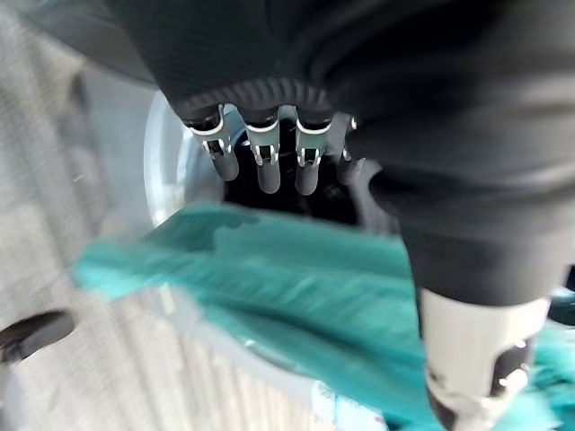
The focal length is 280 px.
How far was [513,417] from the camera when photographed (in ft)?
0.430

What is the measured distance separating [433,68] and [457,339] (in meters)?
0.061

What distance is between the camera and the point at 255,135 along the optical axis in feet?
0.479

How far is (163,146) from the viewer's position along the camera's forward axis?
40.9cm

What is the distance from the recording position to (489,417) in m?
0.075

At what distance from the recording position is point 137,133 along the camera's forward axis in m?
0.436

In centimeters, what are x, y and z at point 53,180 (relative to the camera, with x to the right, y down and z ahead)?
(-40.4, -8.6, 47.6)

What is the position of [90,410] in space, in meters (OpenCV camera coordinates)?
(-0.429, 0.378, 0.596)

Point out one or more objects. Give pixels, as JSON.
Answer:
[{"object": "garment", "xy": [288, 278]}]

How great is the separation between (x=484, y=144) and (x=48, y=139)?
2.015ft

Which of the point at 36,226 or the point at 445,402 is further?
the point at 36,226

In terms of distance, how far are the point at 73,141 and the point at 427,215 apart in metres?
0.607

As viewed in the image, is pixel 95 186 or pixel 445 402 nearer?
pixel 445 402

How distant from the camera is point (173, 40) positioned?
67 mm

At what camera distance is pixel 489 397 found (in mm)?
72

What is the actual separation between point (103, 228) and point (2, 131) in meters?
0.206

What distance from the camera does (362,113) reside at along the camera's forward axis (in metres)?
0.064
